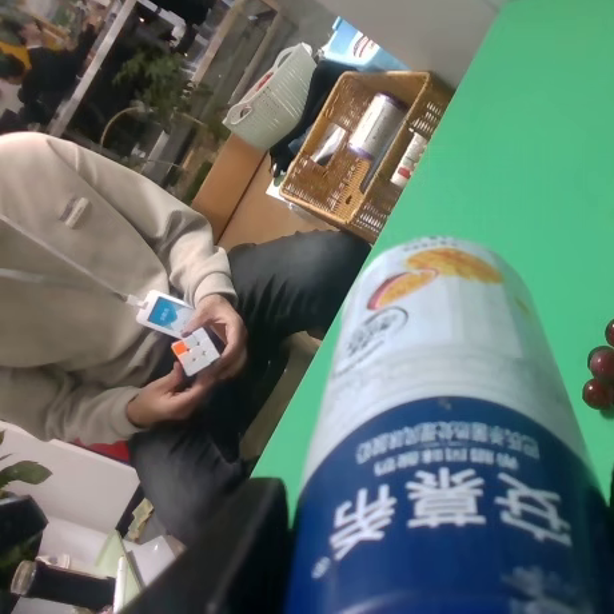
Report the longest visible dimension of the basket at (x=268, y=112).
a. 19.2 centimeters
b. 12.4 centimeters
a
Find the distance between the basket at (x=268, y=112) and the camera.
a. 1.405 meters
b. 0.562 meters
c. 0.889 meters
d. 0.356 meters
a
